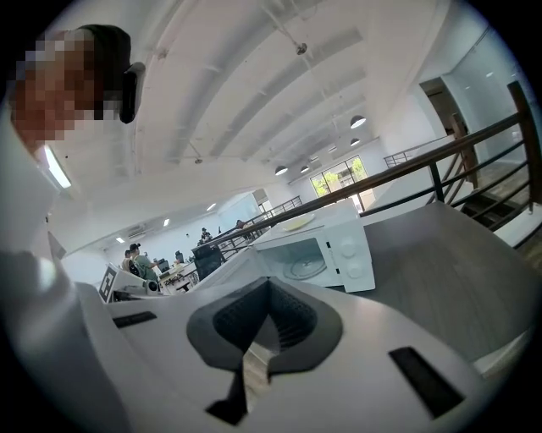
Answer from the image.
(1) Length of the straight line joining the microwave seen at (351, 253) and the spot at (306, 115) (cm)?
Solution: They're about 501.9 cm apart.
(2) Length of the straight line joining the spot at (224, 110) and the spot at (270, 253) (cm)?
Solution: They're about 366.2 cm apart.
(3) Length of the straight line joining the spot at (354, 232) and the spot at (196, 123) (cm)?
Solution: They're about 362.0 cm apart.
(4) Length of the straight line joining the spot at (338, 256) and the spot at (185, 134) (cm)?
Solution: They're about 397.7 cm apart.
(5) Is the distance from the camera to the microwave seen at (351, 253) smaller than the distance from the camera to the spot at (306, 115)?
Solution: Yes
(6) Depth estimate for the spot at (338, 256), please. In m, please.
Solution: 0.349 m.
